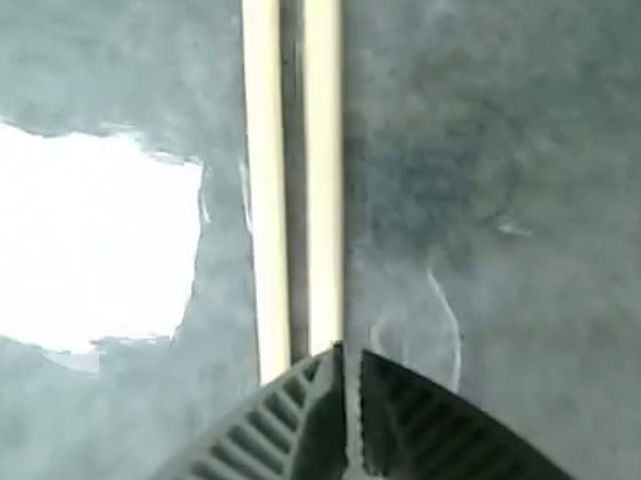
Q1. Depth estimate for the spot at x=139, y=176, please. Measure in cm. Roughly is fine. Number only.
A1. 14

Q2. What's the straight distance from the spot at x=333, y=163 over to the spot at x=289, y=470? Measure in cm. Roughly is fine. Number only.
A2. 6

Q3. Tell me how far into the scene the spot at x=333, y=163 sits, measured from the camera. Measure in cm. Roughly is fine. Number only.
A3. 14

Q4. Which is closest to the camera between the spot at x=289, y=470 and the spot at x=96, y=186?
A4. spot at x=289, y=470

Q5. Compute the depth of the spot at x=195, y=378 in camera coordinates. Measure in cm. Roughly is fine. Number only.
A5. 16

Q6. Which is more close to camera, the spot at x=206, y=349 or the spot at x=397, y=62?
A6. spot at x=397, y=62

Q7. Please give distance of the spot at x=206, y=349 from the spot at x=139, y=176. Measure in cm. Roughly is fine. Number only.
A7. 4

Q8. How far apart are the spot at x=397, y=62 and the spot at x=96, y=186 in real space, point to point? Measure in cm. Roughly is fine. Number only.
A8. 6

